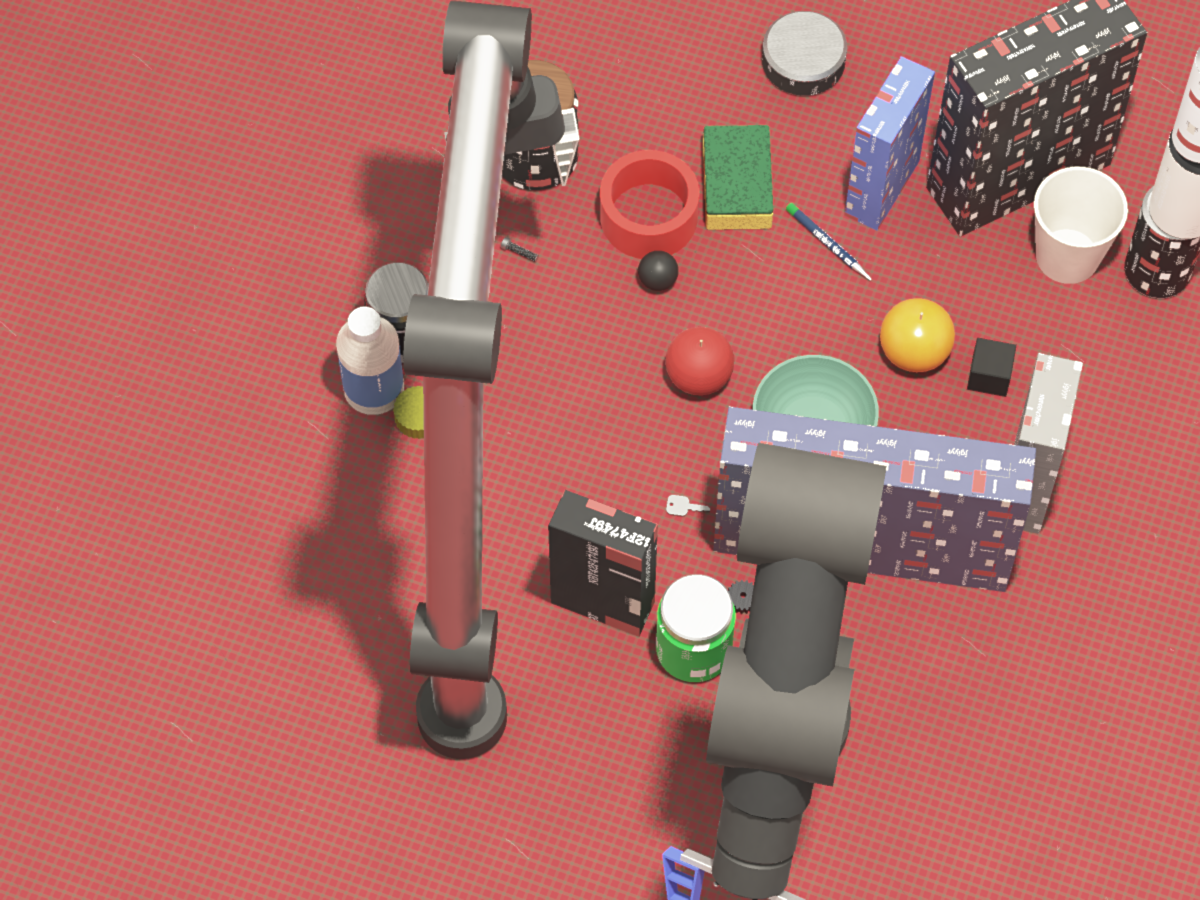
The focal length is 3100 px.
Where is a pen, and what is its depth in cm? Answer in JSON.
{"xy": [825, 239], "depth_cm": 305.0}
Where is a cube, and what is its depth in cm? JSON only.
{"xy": [991, 367], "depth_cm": 295.3}
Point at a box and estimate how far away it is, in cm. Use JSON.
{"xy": [1047, 427], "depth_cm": 276.6}
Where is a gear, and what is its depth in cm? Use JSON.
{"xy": [738, 594], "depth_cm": 288.0}
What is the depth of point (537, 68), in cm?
301.0
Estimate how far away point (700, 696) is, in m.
2.846
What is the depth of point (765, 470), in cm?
227.9
